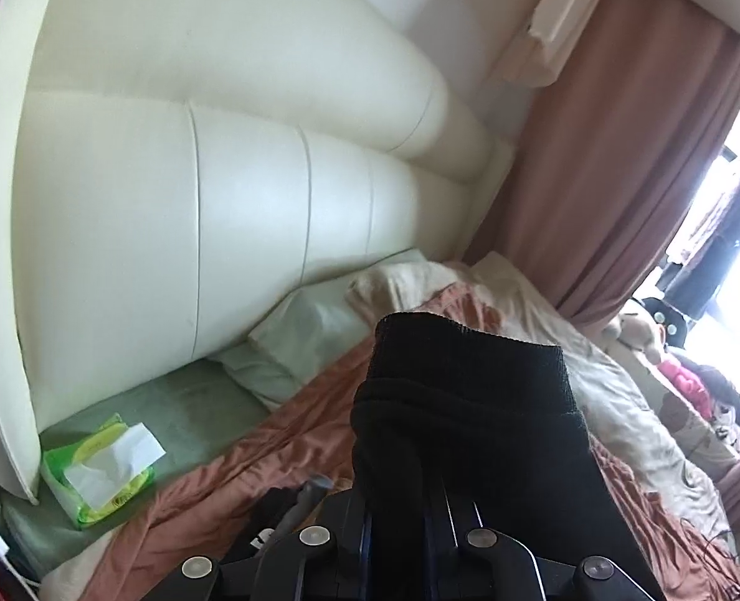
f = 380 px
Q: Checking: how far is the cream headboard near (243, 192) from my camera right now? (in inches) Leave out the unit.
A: 18.2
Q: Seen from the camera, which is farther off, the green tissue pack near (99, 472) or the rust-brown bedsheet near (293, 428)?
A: rust-brown bedsheet
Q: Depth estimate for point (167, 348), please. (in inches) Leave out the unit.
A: 17.6
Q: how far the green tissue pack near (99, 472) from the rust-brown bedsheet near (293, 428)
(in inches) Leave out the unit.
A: 11.0
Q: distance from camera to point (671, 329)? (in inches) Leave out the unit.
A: 66.1
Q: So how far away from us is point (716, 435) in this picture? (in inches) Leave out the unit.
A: 47.3
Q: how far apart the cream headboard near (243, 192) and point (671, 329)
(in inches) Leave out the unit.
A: 87.8
